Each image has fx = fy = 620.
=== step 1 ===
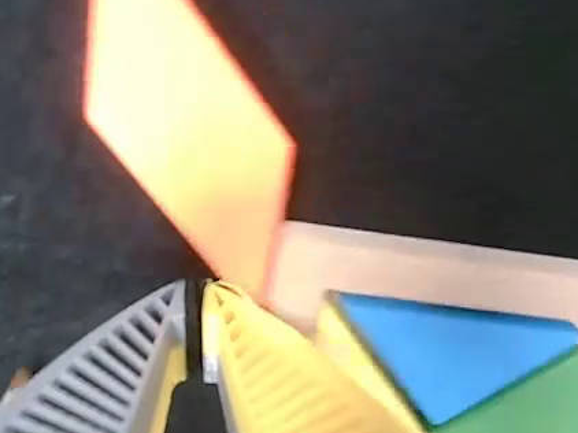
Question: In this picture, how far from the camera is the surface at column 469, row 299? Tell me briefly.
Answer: 12.2 centimeters, roughly.

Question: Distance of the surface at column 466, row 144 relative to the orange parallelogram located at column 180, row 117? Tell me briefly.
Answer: ~5.1 centimeters

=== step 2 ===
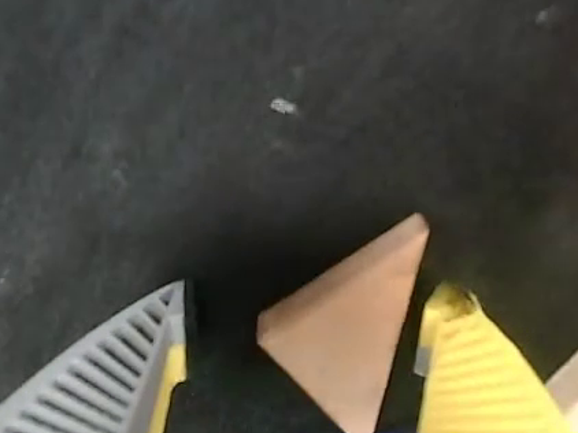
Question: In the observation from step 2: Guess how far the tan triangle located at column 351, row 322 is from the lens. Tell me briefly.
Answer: 11.3 centimeters from the camera.

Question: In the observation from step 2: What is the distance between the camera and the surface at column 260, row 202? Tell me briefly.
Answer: Maybe 10.7 centimeters.

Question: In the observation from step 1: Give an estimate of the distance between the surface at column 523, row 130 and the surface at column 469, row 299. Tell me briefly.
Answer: Around 3.2 centimeters, point to point.

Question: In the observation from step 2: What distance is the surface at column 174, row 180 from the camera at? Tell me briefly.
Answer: Close to 10.4 centimeters.

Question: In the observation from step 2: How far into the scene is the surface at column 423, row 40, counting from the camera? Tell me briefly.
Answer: Maybe 9.9 centimeters.

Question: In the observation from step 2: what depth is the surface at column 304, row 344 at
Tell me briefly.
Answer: 11.3 centimeters from the camera.

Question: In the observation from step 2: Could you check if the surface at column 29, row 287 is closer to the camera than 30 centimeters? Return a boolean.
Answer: true

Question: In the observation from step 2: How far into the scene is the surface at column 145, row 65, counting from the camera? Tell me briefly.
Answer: Somewhere near 9.6 centimeters.

